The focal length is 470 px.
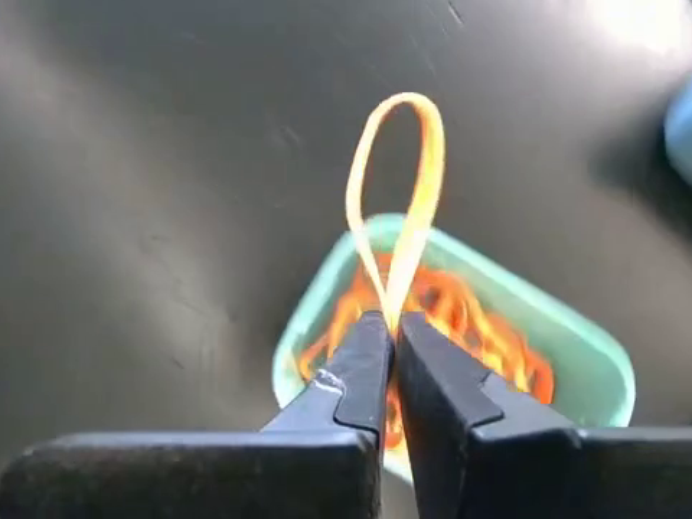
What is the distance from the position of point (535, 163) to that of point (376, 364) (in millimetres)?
254

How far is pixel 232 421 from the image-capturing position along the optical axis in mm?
260

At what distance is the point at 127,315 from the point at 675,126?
1.134 feet

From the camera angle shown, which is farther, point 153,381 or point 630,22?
point 630,22

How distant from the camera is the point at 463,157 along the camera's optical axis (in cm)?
28.6

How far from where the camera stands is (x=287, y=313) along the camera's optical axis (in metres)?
0.268

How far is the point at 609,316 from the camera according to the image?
0.286 metres

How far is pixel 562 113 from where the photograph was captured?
29.5cm

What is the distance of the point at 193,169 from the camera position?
10.63 inches

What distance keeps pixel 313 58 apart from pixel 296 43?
0.013m

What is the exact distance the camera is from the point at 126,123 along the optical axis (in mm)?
269

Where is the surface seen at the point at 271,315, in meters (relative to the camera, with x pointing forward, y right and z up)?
(0.267, -0.042, -0.031)

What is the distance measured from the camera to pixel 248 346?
0.265m

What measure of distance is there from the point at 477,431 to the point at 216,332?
22.4 cm

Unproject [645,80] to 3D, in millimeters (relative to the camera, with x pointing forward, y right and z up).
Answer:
(303, 198, 119)

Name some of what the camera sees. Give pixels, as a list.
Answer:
- thin orange rubber band (397,202)
- teal rounded-rectangular plastic basket (587,346)

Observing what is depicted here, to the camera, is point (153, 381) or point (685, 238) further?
point (685, 238)

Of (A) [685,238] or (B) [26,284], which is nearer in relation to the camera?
(B) [26,284]
